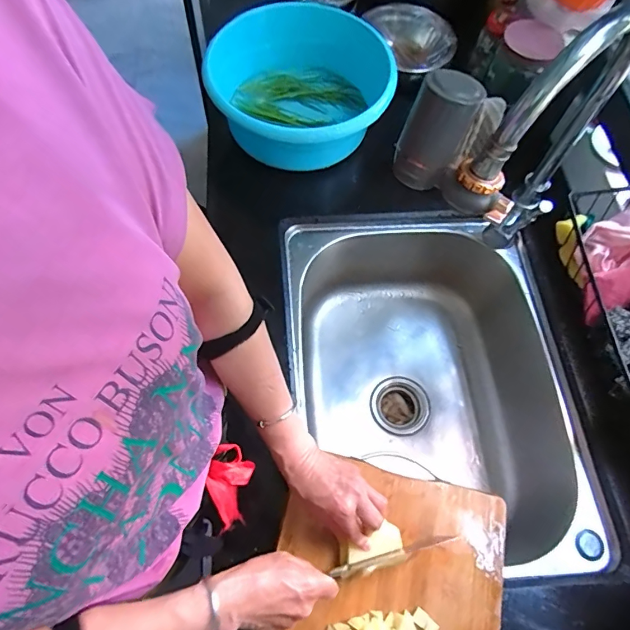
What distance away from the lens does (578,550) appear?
59.5cm

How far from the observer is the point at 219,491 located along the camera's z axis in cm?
43.7

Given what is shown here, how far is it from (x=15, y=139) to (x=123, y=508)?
0.204 m

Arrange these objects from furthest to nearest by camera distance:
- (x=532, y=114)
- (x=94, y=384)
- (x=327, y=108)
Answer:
(x=327, y=108) → (x=532, y=114) → (x=94, y=384)

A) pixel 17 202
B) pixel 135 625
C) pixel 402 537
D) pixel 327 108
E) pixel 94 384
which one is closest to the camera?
pixel 17 202

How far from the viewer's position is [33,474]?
8.15 inches

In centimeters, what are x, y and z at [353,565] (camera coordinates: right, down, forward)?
(4.5, 29.2, 50.6)

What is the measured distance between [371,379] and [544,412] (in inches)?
16.23

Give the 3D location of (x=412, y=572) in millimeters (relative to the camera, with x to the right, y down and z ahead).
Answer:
(118, 313, 530)

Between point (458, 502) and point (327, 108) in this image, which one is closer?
point (458, 502)

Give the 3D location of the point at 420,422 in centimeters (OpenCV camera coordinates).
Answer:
(19.8, 20.5, 84.0)

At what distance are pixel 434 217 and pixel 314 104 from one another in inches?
12.28

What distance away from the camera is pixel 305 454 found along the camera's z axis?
0.501 m

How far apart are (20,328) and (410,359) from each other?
2.536 feet

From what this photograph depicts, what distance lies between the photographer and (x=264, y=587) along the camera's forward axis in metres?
0.412

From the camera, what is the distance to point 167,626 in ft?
1.161

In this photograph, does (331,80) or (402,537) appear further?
(331,80)

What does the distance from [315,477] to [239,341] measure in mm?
183

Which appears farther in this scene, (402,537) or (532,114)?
(402,537)

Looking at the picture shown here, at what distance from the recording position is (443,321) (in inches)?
36.30

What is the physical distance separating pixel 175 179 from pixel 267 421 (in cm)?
26.5

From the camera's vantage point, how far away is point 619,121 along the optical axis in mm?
616

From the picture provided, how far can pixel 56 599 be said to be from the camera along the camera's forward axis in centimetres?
22.6
